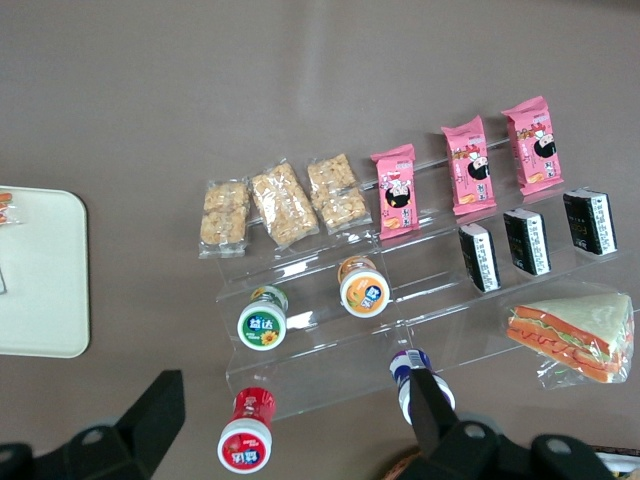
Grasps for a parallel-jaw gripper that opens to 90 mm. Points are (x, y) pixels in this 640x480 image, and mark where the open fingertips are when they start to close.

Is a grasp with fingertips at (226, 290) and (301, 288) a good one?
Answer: No

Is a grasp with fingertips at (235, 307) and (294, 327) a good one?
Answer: Yes

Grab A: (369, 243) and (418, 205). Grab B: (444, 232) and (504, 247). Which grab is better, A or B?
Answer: B

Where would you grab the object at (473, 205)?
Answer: [[453, 232], [493, 238]]

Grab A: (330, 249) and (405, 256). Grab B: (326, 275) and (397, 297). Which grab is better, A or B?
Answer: B

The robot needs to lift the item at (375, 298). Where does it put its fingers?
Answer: [[333, 298], [391, 275]]

